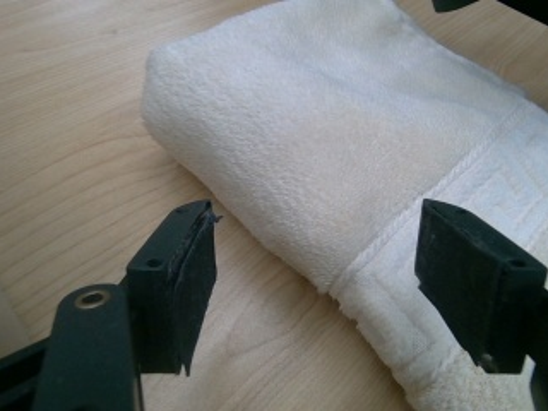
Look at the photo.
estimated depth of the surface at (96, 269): 0.163 meters
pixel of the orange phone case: not visible
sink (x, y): not in this picture
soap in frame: N
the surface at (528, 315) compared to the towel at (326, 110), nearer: the surface at (528, 315)
